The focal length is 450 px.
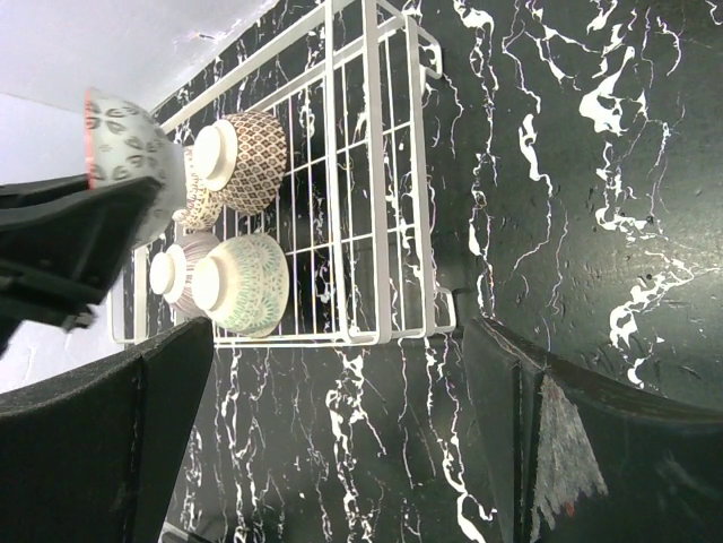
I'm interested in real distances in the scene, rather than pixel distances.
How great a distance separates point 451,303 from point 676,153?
0.19m

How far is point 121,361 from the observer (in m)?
0.10

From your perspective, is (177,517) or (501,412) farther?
(177,517)

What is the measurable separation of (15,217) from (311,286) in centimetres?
29.9

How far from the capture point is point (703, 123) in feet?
0.87

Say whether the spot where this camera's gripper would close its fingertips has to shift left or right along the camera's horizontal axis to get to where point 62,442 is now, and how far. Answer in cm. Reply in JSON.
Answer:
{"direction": "left", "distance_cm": 4.0}

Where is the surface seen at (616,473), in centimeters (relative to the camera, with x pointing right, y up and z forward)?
(3.8, -2.9, 6.6)

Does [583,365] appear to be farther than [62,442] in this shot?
Yes

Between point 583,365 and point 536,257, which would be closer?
point 583,365

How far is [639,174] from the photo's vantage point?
0.29 metres

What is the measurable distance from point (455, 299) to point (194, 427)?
48.1 centimetres

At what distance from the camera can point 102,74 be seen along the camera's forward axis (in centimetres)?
72.8

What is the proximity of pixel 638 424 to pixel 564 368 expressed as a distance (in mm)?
36

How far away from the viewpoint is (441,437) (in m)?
0.38

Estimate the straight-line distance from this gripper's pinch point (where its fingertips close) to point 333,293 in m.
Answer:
0.32

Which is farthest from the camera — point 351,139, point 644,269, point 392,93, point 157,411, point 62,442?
point 351,139

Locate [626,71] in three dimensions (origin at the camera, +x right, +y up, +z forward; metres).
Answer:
(0.177, 0.137, 0.295)

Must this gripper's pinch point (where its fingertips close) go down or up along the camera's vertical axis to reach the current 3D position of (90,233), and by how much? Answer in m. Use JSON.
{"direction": "up", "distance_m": 0.042}

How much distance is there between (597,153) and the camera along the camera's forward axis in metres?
0.30

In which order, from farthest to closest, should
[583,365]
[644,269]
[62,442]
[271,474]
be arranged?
[271,474] → [583,365] → [644,269] → [62,442]

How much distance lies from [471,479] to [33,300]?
331mm

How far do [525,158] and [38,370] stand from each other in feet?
2.84

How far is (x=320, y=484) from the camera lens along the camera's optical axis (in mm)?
477

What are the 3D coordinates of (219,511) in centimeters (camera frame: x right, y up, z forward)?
(-19.7, -32.6, 60.8)

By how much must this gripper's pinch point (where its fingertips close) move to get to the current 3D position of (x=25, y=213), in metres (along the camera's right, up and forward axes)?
(-0.170, 0.050, 0.083)

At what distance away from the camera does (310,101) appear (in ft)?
1.68

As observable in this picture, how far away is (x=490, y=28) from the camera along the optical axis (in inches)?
14.27
